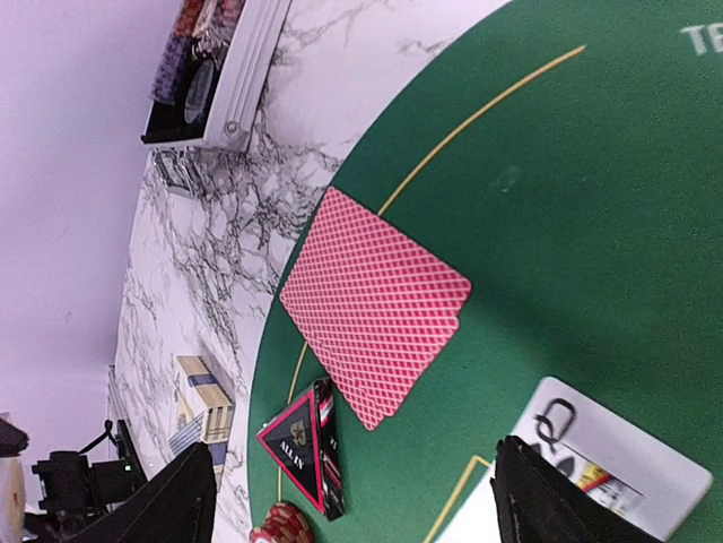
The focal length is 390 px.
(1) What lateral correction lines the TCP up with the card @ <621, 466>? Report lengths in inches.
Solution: 3.0 in to the right, approximately.
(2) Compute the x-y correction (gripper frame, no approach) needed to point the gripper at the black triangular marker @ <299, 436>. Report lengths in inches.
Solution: Go 1.0 in to the left and 2.3 in down.
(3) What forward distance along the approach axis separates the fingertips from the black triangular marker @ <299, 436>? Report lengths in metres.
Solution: Something like 0.058 m.
